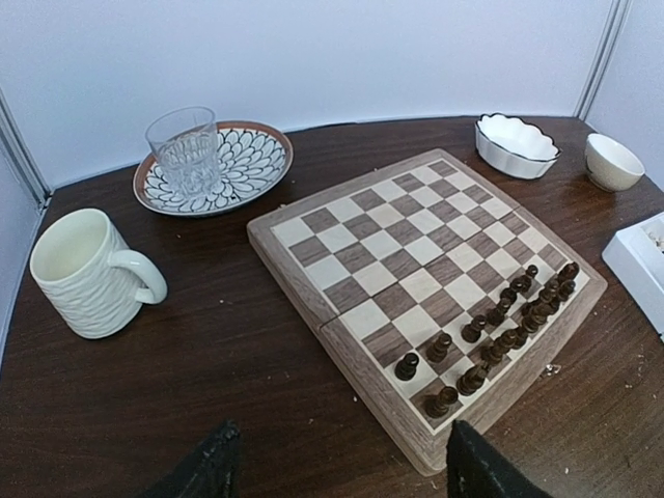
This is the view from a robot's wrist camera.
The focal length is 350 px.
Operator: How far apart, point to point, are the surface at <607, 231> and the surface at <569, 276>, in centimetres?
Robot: approx 22.0 centimeters
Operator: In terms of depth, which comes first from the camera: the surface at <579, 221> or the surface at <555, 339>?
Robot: The surface at <555, 339>.
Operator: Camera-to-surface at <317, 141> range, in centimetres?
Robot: It's roughly 50.4 centimeters from the lens.
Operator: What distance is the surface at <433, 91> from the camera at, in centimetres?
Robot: About 57.3 centimeters from the camera.
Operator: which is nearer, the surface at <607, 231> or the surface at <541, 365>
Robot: The surface at <541, 365> is nearer.
